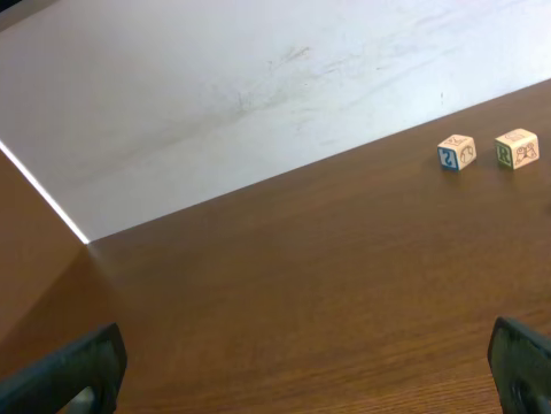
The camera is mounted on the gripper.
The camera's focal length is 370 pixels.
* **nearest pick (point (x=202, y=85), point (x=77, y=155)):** point (x=202, y=85)
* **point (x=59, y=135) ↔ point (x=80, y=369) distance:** 66.3 cm
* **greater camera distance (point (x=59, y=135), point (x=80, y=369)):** point (x=59, y=135)
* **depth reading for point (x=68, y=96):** 60.8 cm
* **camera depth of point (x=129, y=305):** 49.3 cm
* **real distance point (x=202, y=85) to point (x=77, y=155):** 25.9 cm
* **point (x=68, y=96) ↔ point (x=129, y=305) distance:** 34.7 cm
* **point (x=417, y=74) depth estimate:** 53.3 cm
